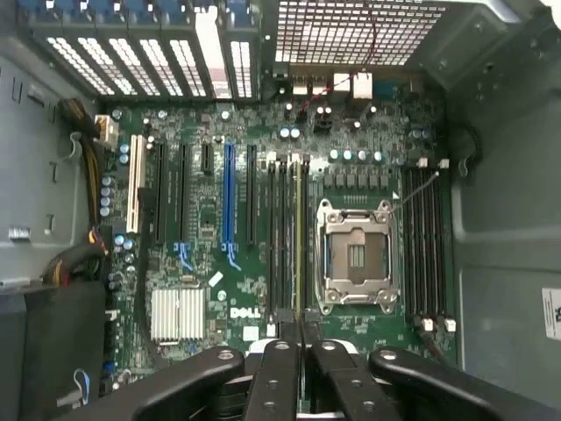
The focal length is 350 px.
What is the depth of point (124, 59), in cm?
25.0
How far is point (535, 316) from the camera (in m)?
0.225
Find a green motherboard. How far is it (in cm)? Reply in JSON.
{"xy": [242, 177], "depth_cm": 31.8}
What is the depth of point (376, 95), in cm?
32.8
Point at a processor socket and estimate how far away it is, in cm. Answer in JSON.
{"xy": [353, 237], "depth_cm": 31.4}
